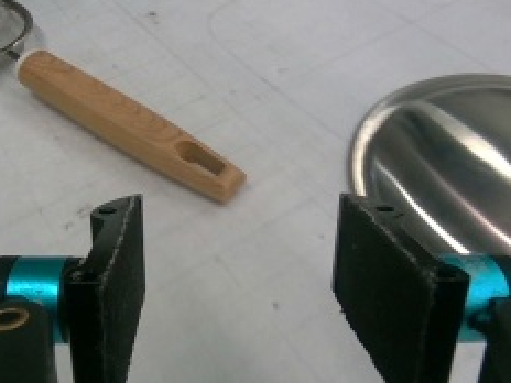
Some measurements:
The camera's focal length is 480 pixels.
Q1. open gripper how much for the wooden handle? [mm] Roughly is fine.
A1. about 20 millimeters

